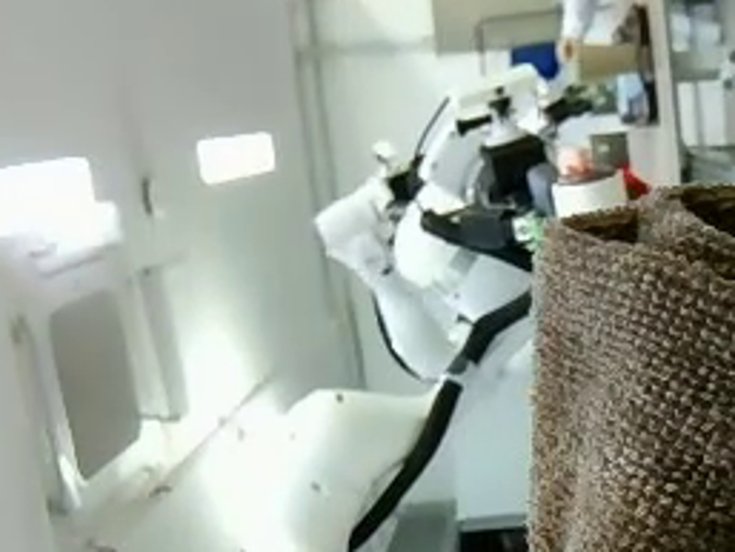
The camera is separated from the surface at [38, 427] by 2.88 metres.
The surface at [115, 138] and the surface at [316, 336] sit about 2.11 metres from each other.
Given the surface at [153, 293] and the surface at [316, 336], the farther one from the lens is the surface at [316, 336].
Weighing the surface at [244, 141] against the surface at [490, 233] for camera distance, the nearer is the surface at [490, 233].
